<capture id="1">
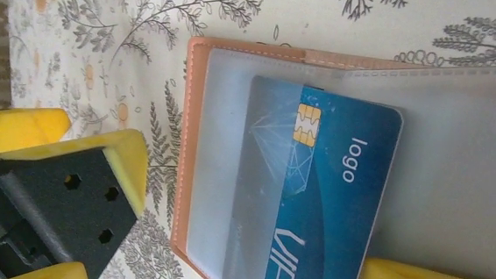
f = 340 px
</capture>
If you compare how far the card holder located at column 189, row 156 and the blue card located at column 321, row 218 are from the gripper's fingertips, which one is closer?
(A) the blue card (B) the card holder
(A)
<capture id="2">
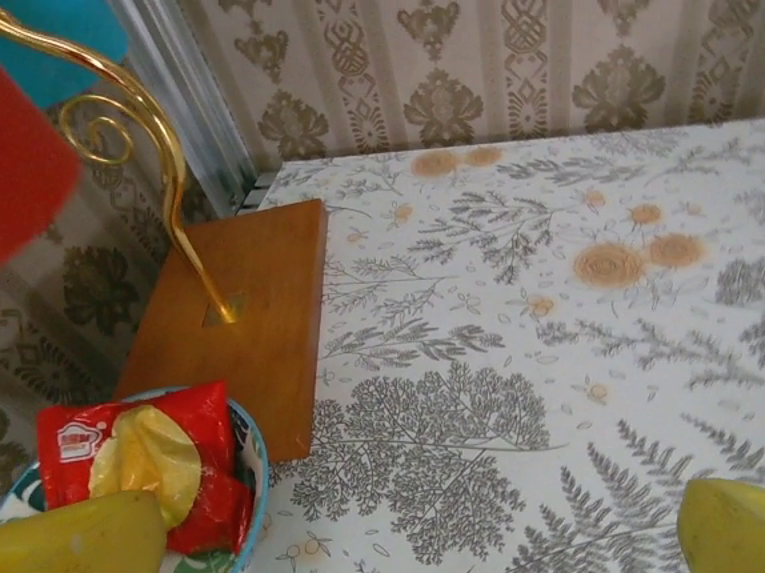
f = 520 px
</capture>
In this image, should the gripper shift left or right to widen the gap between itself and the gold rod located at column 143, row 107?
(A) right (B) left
(A)
